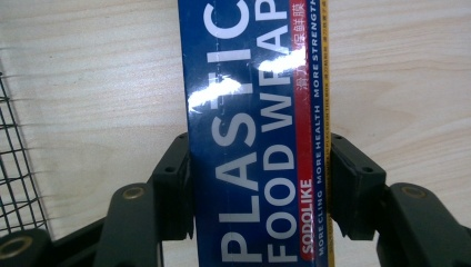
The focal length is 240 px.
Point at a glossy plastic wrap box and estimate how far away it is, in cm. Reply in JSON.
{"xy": [253, 41], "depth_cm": 7.6}
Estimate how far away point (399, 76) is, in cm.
14.0
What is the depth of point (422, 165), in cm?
14.7
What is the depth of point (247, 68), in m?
0.077
